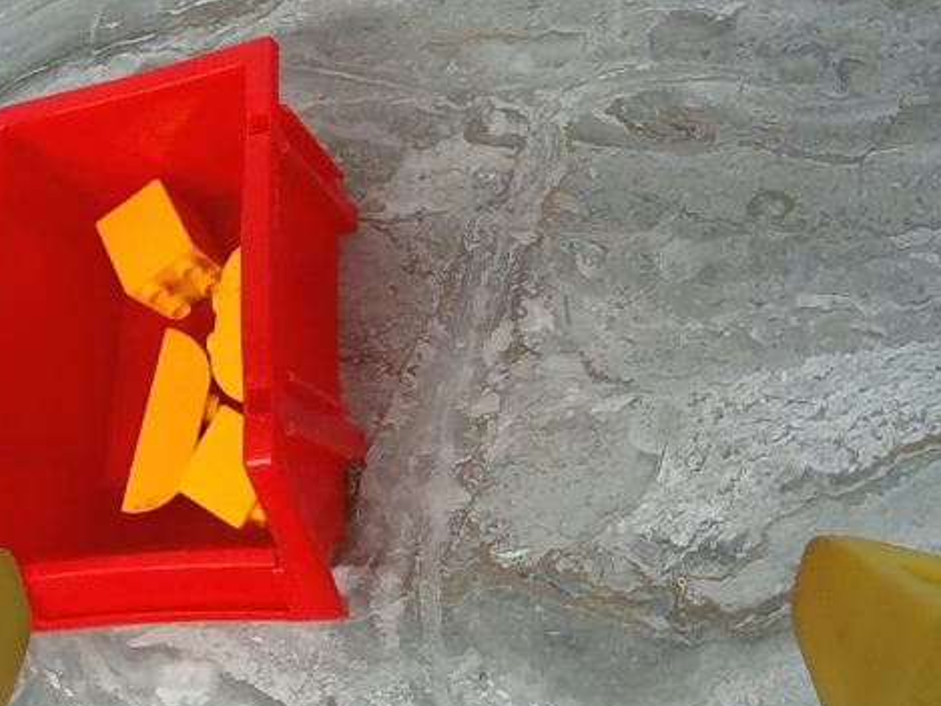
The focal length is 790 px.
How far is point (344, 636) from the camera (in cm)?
26.0
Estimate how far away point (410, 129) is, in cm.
32.2
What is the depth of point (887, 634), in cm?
7.7
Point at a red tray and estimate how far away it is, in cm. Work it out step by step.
Location: (35, 370)
Endpoints: (48, 99), (63, 626)
Size in the image = √((63 - 48)² + (626 - 99)²) = 527 px
Physical size ≈ 18.1 cm
Depth = focal length · physical size / size in the image = 790 · 18.1 / 527 = 27.1 cm
